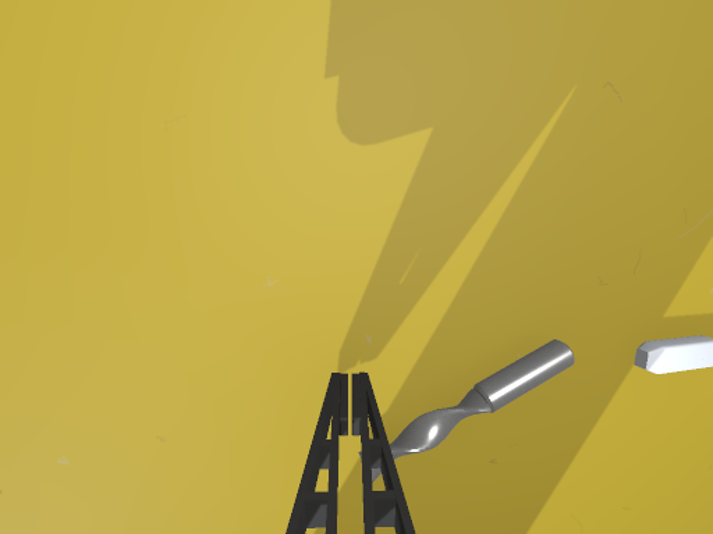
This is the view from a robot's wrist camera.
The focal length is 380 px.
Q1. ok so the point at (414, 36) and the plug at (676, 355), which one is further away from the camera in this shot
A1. The plug at (676, 355) is more distant.

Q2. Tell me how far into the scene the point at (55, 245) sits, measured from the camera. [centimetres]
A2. 9.6 cm.

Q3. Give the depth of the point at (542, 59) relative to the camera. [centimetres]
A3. The point at (542, 59) sits about 12.8 cm away.

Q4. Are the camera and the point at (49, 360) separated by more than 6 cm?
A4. Yep

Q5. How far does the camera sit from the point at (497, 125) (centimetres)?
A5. It's roughly 12.7 cm from the lens.

